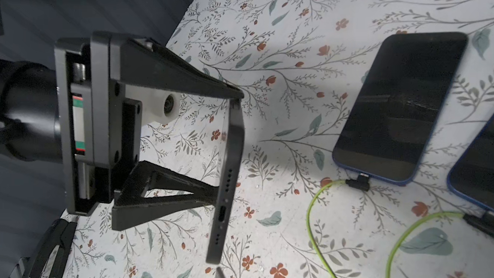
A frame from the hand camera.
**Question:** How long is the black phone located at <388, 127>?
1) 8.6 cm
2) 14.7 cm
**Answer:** 2) 14.7 cm

